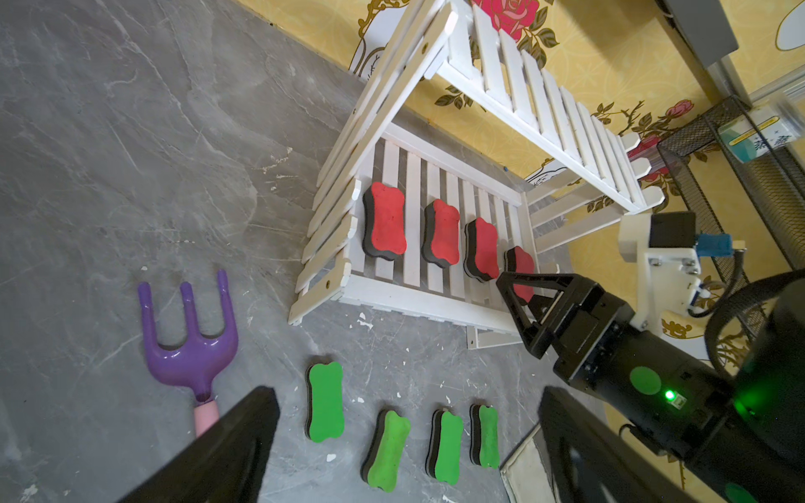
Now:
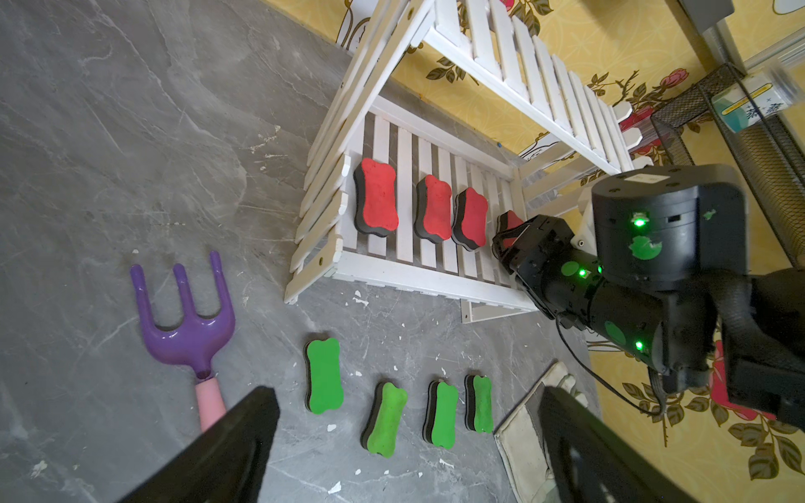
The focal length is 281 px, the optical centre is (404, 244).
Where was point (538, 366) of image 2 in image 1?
hidden
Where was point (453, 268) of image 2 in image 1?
[460, 293]
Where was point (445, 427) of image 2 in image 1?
[449, 460]
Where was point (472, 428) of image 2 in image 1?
[477, 462]
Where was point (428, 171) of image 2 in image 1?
[436, 195]
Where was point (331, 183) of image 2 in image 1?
[341, 206]
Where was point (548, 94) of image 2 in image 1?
[557, 125]
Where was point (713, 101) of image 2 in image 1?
[720, 131]
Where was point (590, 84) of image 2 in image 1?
[596, 113]
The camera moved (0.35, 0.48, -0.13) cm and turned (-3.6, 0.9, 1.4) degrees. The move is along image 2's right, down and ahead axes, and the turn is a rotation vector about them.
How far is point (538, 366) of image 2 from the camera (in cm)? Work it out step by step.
Match in image 1: hidden, so can't triangulate
Depth by eye: about 54.9 cm
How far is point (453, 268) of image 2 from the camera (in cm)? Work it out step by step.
Match in image 1: (460, 293)
Lens distortion: small
With the camera's turn undone = (460, 293) rotated by (3.6, -0.9, -1.4) degrees = (456, 274)
Disparity in y = 274 - 268 = 6 px, too small to triangulate
Depth by eye: about 32.0 cm
